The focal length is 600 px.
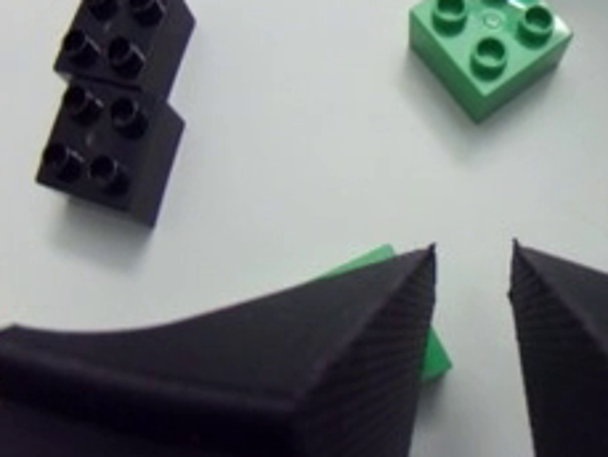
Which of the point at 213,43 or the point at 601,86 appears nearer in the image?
the point at 601,86

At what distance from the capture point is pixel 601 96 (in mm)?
152

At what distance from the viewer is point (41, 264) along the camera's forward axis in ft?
0.56

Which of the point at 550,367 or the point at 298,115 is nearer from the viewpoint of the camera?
the point at 550,367

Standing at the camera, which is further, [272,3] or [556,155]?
[272,3]

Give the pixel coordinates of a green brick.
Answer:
(426, 344)

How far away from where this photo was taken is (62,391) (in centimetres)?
4.6

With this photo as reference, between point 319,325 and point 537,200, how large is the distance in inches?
4.20

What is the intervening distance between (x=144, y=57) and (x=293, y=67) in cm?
4.3

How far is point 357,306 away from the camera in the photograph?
0.07 m

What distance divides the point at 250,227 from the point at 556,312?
0.10 meters

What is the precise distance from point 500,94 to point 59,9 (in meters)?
0.15

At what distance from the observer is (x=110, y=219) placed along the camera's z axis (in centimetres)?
16.9

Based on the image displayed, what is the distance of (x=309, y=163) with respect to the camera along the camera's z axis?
0.16 meters

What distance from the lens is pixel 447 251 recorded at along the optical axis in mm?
152

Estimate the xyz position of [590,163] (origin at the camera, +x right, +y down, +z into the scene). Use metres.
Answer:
(0.077, -0.016, 0.149)

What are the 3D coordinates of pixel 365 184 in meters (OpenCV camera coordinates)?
(0.016, -0.012, 0.159)

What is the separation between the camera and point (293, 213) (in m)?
0.16
